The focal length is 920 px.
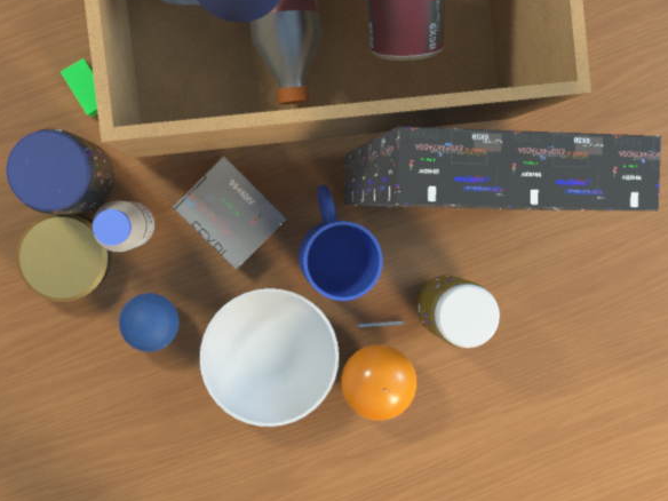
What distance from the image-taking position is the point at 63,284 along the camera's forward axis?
870 millimetres

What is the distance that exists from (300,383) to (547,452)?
0.887ft

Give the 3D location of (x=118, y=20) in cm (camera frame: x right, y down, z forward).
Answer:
(-18.9, -20.2, 80.4)

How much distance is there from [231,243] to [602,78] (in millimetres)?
416

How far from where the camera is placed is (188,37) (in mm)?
902

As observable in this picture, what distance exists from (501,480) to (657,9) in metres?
0.513

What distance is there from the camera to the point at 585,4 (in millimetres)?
944

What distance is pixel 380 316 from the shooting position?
0.938m

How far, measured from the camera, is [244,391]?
3.000 feet

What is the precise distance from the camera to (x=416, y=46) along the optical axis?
2.553 feet

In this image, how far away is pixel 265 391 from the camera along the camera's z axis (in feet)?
3.022

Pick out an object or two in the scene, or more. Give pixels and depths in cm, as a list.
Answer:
- can [62, 257]: 86.9 cm
- ball [149, 321]: 85.9 cm
- box [229, 212]: 88.9 cm

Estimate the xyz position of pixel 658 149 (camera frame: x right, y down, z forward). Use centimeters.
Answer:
(22.3, -7.0, 63.6)

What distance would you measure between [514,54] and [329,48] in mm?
181

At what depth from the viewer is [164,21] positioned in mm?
899
